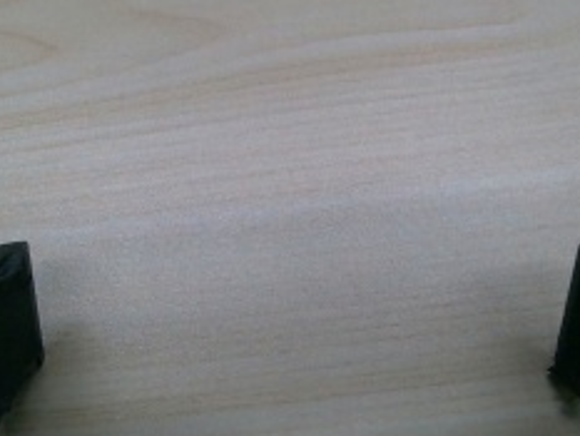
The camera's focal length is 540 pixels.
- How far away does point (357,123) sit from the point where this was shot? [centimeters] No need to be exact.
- roughly 12 centimeters
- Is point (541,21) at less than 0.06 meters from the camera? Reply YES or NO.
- NO
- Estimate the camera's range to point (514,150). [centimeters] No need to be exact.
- roughly 12 centimeters
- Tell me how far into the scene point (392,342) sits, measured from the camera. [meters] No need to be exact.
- roughly 0.10 meters
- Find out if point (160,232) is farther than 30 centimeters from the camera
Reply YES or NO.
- NO
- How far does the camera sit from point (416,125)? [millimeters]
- roughly 126 millimeters
